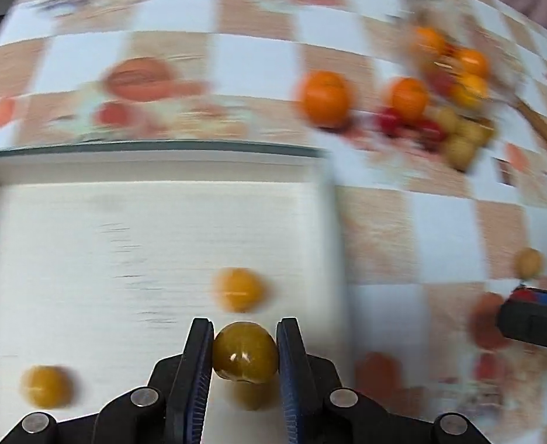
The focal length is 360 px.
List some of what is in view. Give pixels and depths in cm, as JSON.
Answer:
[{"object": "yellow cherry tomato", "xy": [244, 354], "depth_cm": 10.7}, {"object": "white tray", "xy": [124, 246], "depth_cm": 17.9}]

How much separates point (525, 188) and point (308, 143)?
216 millimetres

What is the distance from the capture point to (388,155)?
0.244m

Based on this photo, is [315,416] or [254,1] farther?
[254,1]

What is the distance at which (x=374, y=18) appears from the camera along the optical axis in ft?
0.995

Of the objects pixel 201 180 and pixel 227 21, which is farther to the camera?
pixel 227 21

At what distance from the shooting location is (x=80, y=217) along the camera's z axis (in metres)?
0.178

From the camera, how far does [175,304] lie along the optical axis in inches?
6.89

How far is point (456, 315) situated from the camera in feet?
0.699

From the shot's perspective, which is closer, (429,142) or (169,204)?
(169,204)

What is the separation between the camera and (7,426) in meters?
0.128

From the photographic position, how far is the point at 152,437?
0.067 m

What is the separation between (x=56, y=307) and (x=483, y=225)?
0.290m

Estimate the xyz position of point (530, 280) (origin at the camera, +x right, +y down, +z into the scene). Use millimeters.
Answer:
(214, 45, 240)

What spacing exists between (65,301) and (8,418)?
7.6 cm

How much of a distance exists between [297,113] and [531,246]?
226 mm

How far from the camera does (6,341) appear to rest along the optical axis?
145mm

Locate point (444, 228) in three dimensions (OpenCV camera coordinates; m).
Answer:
(0.121, 0.004, 0.234)
